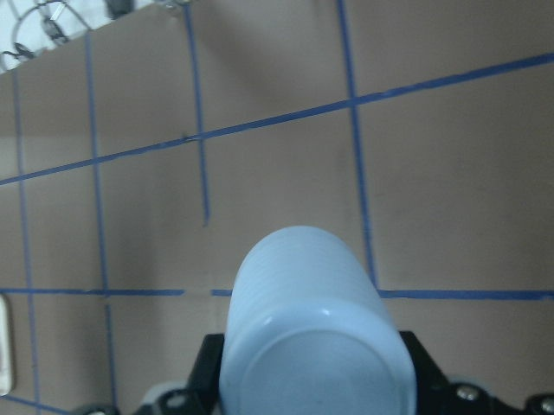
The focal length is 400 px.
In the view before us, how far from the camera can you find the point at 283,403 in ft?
0.373

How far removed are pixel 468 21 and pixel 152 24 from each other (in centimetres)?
48.6

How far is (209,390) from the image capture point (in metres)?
0.118

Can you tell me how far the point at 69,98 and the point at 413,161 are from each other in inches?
25.74

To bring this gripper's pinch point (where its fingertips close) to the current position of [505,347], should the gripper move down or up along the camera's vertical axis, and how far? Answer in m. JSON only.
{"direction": "down", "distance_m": 0.091}

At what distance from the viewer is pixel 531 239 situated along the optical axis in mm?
413

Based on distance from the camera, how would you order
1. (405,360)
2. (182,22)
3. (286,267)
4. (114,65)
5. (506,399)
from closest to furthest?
(405,360)
(286,267)
(506,399)
(182,22)
(114,65)

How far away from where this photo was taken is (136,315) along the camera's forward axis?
68.7cm

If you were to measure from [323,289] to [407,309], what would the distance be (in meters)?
0.389

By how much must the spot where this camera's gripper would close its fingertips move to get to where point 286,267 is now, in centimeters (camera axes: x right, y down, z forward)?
(-0.9, -3.6, -1.8)

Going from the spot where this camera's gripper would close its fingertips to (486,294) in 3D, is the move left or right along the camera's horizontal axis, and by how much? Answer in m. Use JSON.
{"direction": "right", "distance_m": 0.212}

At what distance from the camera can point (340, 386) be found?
4.42 inches

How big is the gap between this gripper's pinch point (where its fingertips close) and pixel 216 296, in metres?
0.464

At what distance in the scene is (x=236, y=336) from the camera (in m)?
0.119

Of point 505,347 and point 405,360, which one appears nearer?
point 405,360

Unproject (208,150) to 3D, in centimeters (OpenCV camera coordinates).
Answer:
(-10.8, -8.8, 61.3)

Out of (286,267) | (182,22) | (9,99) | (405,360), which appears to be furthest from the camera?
(9,99)

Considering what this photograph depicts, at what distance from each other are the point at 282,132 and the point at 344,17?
16.4 cm

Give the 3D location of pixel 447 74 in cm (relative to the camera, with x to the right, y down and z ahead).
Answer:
(18.9, -14.9, 45.1)

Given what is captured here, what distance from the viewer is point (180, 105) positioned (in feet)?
2.098

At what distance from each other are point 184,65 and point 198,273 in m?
0.328

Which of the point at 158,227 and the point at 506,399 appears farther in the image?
the point at 158,227

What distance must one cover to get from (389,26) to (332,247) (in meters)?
0.410

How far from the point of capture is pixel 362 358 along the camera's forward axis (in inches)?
4.41

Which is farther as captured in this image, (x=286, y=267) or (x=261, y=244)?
(x=261, y=244)

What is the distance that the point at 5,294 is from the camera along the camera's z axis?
881 mm

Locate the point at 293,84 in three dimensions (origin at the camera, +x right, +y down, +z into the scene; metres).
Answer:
(0.020, -0.166, 0.543)
